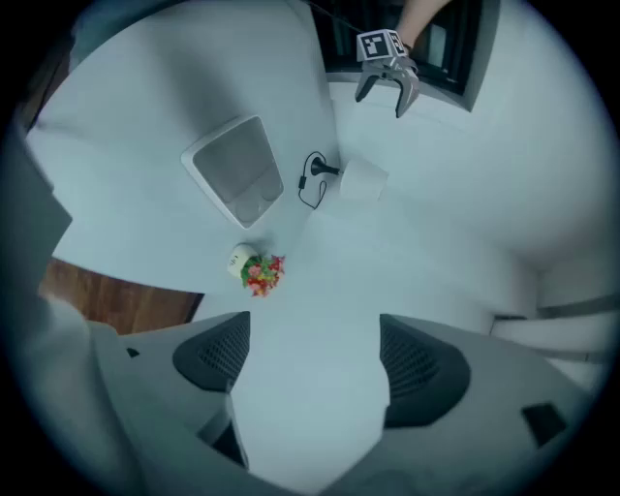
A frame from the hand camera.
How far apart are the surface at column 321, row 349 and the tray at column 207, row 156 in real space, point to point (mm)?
1078 millimetres
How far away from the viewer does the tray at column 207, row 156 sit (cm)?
23.1 centimetres
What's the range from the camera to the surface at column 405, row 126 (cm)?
48.6 centimetres
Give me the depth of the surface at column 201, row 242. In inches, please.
15.0 inches
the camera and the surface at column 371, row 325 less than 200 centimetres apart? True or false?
True
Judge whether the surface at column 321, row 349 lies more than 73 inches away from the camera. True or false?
False
